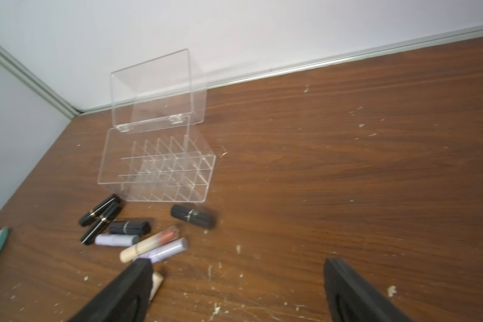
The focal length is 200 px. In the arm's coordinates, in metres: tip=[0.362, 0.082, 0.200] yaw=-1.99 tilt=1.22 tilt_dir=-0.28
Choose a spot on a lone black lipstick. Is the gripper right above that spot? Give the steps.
Lone black lipstick: pixel (193, 215)
Going straight down, the gripper lands at: (285, 313)
Gap right in the image ~ -0.115 m
Gap up in the image ~ 0.113 m
Image right, in the arm's axes = (cos(yaw), sin(yaw)) = (cos(-1.99), sin(-1.99)) = (-0.407, -0.913)
Image up, in the arm's axes = (-sin(yaw), cos(yaw)) = (0.913, -0.407)
Move = gap right * image right + gap up * image up = -0.115 * (-0.407, -0.913) + 0.113 * (0.913, -0.407) = (0.150, 0.059) m
Target = tip + move = (0.362, 0.082) + (0.150, 0.059) = (0.512, 0.141) m
Length of the move = sqrt(0.150**2 + 0.059**2) = 0.161 m
Lined up (within 0.02 m)? 0.161 >= 0.02, so no
